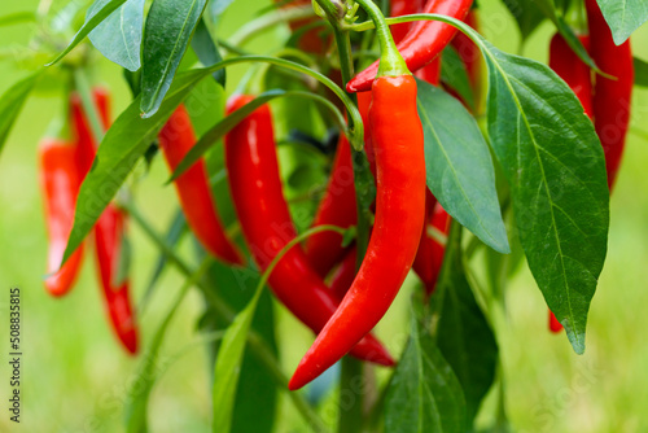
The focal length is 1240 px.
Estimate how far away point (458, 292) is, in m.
0.45
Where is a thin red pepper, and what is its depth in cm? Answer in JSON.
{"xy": [386, 226], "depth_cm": 35.9}
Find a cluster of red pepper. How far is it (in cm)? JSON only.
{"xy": [62, 213], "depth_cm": 54.4}
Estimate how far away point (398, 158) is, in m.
0.35
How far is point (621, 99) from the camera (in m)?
0.42
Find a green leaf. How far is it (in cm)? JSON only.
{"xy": [551, 180], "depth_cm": 36.3}
